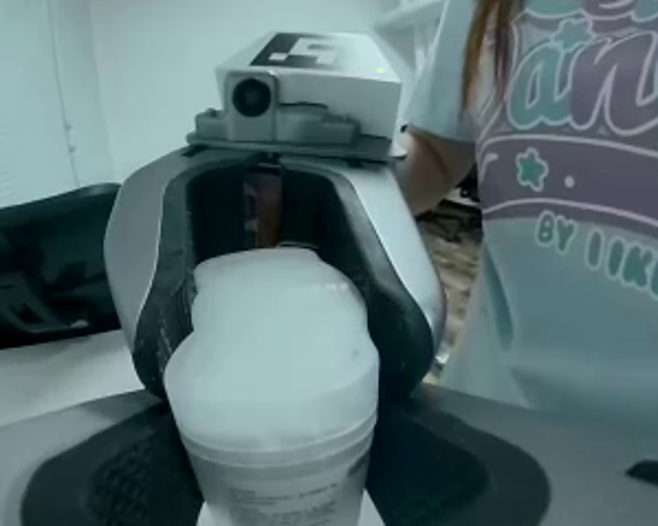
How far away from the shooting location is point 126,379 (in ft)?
1.118

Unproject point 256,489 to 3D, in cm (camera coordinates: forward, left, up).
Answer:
(6.9, 1.5, -5.2)

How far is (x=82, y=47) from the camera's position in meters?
1.450

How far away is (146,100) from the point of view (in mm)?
2131

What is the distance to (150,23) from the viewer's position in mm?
1939

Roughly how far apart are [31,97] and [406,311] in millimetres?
1374

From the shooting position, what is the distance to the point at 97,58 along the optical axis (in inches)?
71.92

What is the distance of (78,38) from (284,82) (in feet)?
7.444

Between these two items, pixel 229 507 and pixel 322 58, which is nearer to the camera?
pixel 229 507

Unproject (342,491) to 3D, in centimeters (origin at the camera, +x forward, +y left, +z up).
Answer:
(7.7, -0.5, -5.7)

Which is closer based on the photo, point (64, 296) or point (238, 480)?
point (238, 480)

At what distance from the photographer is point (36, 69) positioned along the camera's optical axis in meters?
0.811

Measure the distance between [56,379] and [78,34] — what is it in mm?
2182

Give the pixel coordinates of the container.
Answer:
(269, 388)

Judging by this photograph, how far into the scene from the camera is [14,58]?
25.10 inches

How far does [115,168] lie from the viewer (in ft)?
7.135

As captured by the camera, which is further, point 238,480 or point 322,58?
point 322,58

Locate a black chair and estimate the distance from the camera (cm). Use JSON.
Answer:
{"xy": [25, 269], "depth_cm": 27.0}

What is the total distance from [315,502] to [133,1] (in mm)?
3081
